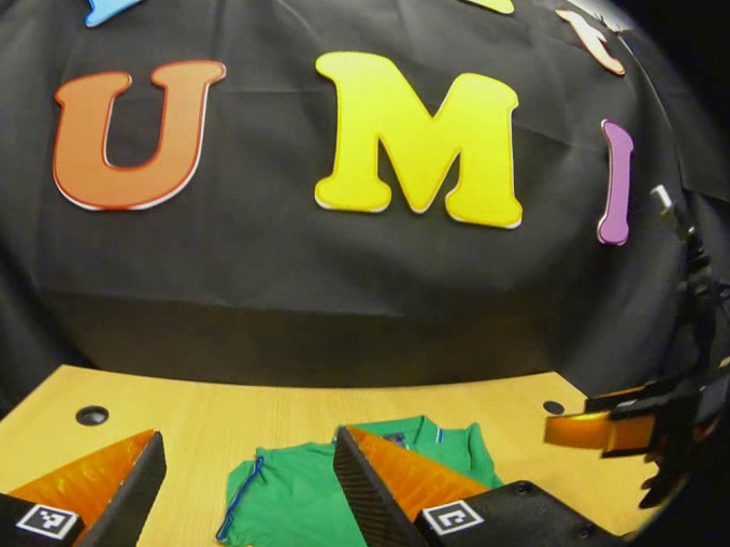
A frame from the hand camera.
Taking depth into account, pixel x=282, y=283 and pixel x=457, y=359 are 36.0 cm apart.
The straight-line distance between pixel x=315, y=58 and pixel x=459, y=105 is 24.8 cm.
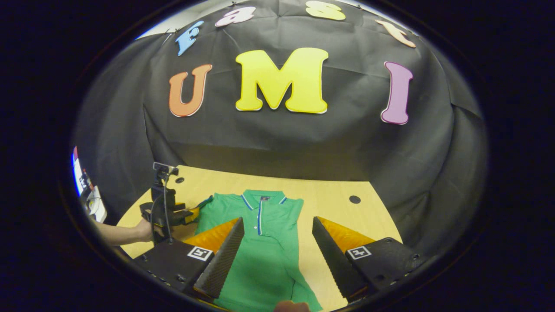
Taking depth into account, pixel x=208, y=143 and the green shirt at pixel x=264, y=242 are 53.2 cm apart.
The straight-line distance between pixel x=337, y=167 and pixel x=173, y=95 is 92.8 cm.
